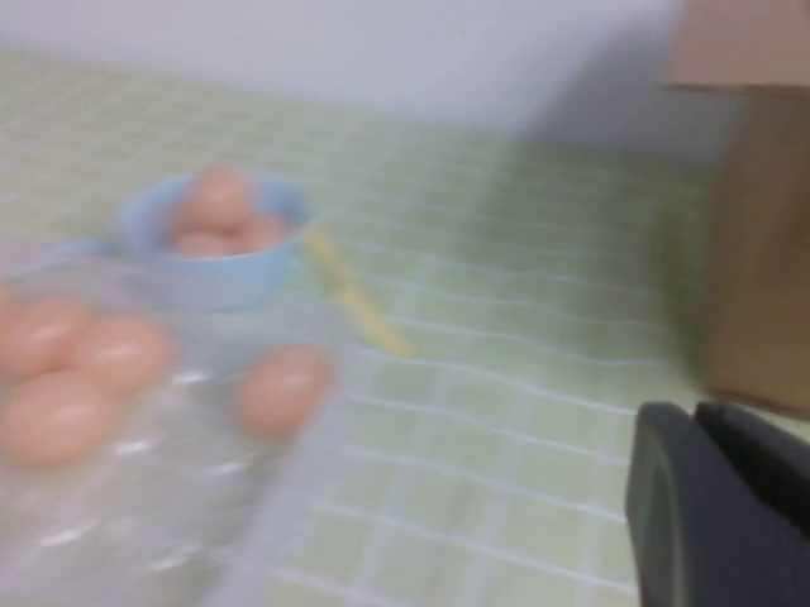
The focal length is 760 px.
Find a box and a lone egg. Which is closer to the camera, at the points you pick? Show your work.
Box: at (153, 533), depth ~ 34.6 cm
Lone egg: at (281, 386), depth ~ 38.7 cm
Depths: 34.6 < 38.7
Closer to the camera: box
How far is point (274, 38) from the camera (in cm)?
77.2
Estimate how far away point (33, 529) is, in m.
0.342
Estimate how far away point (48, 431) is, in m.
0.359
